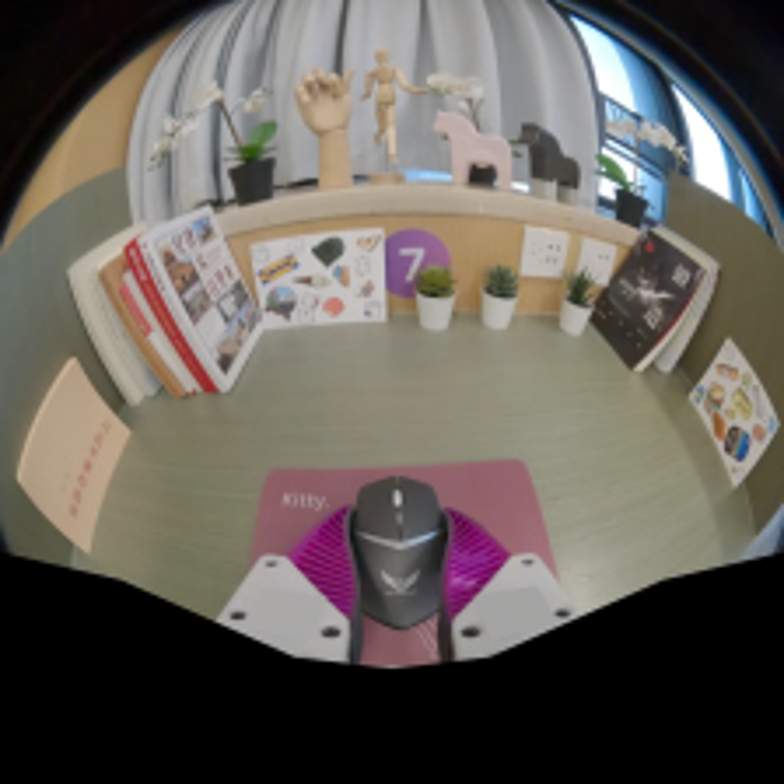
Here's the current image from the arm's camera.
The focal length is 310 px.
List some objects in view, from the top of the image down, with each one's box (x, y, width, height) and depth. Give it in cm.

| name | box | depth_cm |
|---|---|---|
| small potted plant | [150, 84, 126, 119] | 37.0 |
| pink horse figurine | [434, 112, 77, 77] | 38.4 |
| book | [130, 206, 132, 186] | 29.6 |
| white wall socket | [522, 228, 48, 52] | 42.9 |
| sticker sheet | [252, 228, 136, 101] | 44.8 |
| white wall socket | [578, 238, 38, 49] | 42.6 |
| small potted plant | [483, 266, 35, 63] | 43.4 |
| small potted plant | [416, 266, 39, 66] | 43.7 |
| small potted plant | [560, 270, 35, 66] | 44.5 |
| pink mouse pad | [252, 458, 304, 210] | 26.2 |

